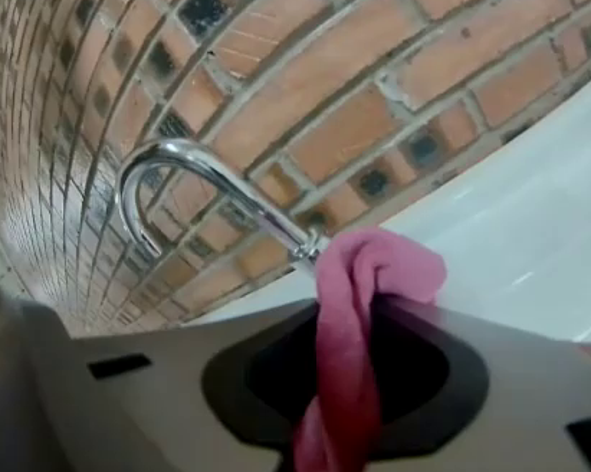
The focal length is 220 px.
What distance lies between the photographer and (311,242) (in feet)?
0.609

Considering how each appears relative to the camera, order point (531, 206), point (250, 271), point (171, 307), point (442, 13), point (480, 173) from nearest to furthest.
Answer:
point (442, 13) < point (531, 206) < point (480, 173) < point (250, 271) < point (171, 307)

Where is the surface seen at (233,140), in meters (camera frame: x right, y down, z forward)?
(-0.068, -0.095, 0.214)

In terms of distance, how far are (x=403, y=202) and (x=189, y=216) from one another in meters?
0.275

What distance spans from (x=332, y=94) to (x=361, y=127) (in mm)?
41

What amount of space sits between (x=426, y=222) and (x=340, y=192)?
10.0 centimetres

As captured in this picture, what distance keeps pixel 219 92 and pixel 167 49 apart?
0.258ft

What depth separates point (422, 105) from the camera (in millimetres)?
149

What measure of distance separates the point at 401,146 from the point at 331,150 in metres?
0.070

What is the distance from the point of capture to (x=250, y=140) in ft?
0.688

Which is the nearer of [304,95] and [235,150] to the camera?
[304,95]

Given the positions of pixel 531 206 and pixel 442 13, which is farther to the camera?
pixel 531 206

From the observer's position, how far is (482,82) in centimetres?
11.7

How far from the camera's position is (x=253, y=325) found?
3.17 inches

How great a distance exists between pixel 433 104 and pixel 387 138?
0.056 meters

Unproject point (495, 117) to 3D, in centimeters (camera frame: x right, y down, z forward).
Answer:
(19.3, -10.9, 13.3)

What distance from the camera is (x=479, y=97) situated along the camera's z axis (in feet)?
0.416

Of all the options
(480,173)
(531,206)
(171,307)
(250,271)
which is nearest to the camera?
(531,206)

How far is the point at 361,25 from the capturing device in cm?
11.9

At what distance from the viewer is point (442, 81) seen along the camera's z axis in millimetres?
130

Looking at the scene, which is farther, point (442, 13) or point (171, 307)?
point (171, 307)

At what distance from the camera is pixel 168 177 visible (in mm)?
264

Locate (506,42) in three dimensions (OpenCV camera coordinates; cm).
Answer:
(18.5, -16.9, 8.4)
